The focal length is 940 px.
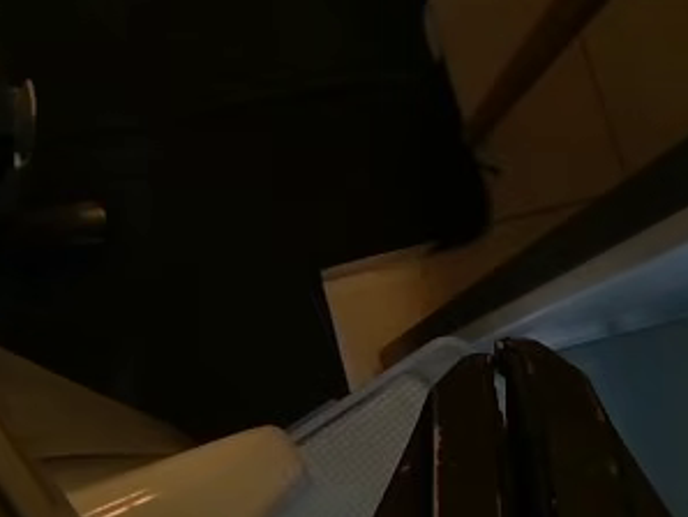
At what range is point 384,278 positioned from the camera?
1002 mm

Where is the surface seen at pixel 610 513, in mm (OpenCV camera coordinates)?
(23, 22, 78)

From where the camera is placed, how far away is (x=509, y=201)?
3.429 feet

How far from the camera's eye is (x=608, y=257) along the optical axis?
436mm

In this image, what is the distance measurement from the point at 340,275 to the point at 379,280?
4.3 cm

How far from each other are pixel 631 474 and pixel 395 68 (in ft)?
3.27

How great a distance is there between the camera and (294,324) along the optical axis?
38.58 inches

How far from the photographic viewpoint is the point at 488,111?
99.0 cm

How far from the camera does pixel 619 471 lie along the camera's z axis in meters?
0.08

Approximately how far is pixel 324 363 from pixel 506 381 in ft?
2.91

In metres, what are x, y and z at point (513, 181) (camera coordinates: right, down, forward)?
(0.197, -0.089, 1.052)

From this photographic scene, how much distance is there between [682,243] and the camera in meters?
0.37

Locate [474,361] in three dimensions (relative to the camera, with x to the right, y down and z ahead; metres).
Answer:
(0.015, 0.011, 0.102)

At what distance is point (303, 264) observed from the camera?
0.99 metres

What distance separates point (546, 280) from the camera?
51.6cm
